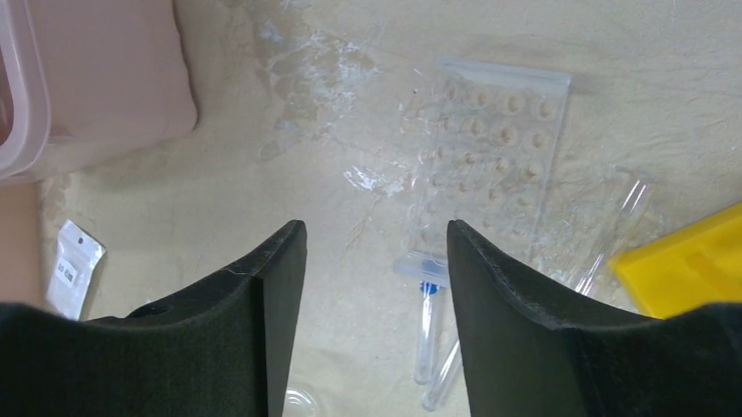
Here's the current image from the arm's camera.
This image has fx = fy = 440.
Fingertips to the pink bin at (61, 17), what's the distance?
about 23.3 centimetres

